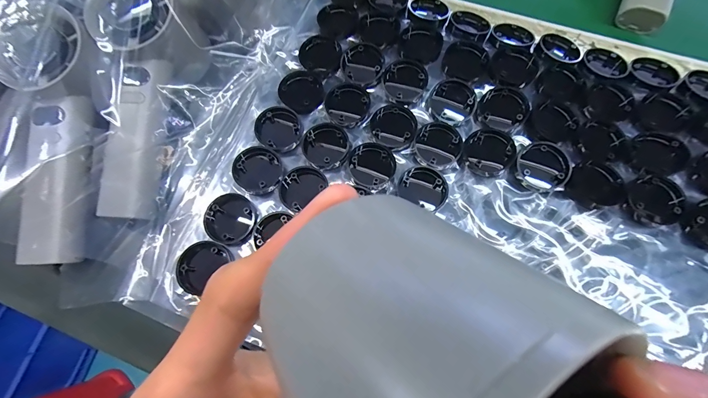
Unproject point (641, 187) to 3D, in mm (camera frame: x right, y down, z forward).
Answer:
(170, -7, 186)

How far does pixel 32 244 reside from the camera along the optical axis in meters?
0.19

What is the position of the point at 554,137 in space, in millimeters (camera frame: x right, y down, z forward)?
(126, -39, 198)

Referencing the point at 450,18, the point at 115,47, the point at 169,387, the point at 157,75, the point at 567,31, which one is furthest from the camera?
the point at 567,31

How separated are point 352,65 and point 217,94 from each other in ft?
0.31

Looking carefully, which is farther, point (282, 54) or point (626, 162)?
point (282, 54)

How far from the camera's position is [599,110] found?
20.5 cm

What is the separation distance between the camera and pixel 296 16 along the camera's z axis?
24.1cm

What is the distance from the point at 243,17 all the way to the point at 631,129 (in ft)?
0.88

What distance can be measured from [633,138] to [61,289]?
1.243ft

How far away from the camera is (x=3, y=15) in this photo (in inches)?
7.71

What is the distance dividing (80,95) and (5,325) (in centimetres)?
67.1

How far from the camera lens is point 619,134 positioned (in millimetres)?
200

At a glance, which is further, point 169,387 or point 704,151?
point 704,151

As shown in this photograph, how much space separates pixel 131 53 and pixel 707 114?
365 millimetres

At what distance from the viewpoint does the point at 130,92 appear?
20.4cm

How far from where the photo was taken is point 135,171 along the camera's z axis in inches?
7.94

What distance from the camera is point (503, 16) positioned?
26.6 centimetres

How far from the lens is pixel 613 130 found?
20.1 centimetres

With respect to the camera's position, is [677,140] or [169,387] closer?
[169,387]

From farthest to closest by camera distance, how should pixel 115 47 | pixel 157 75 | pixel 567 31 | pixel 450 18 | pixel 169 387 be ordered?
pixel 567 31
pixel 450 18
pixel 157 75
pixel 115 47
pixel 169 387

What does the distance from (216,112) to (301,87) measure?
6.1 centimetres

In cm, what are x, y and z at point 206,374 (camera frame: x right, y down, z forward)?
(-4.2, 5.0, 8.9)
